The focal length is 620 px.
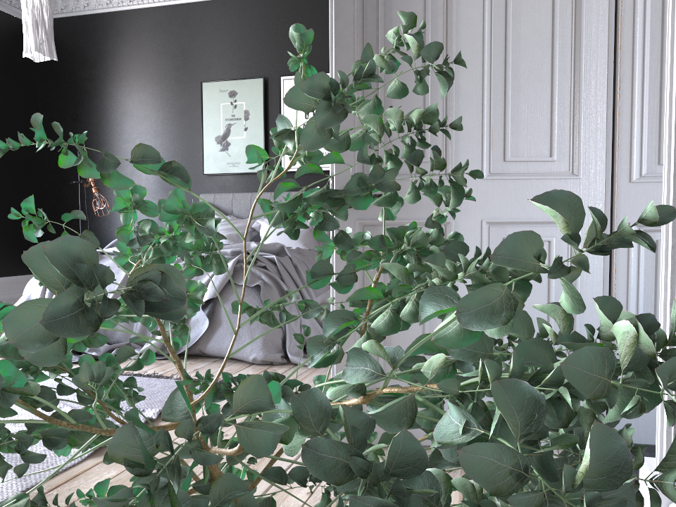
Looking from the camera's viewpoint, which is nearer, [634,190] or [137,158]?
[137,158]

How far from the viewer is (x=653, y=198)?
7.91 ft

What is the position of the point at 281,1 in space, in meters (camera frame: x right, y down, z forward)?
(-0.63, -2.82, 7.03)

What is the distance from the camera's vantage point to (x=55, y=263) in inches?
12.4

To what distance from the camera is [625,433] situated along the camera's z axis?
632 mm

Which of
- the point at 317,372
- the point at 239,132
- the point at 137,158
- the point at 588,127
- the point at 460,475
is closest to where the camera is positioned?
the point at 137,158

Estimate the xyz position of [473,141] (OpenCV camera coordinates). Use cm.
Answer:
(52, -43, 242)

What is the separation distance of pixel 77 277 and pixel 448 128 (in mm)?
2247

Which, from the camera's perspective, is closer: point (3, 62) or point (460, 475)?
point (460, 475)

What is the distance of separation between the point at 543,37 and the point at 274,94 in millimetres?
5002

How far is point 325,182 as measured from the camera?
6.97m

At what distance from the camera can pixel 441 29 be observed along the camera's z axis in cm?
243

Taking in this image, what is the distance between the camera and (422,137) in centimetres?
66

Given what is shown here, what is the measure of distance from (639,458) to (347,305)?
6.96 ft

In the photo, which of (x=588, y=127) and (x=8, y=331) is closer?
(x=8, y=331)

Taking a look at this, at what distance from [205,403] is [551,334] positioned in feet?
1.31

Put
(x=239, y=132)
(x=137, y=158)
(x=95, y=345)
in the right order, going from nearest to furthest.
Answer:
(x=137, y=158), (x=95, y=345), (x=239, y=132)

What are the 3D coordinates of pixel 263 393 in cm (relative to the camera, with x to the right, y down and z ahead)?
(-5, 9, 38)

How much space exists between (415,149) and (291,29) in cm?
23

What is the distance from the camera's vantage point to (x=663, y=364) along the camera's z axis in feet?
0.86

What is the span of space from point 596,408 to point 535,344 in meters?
0.11

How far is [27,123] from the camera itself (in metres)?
7.79

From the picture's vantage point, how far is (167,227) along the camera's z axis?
3.27 ft
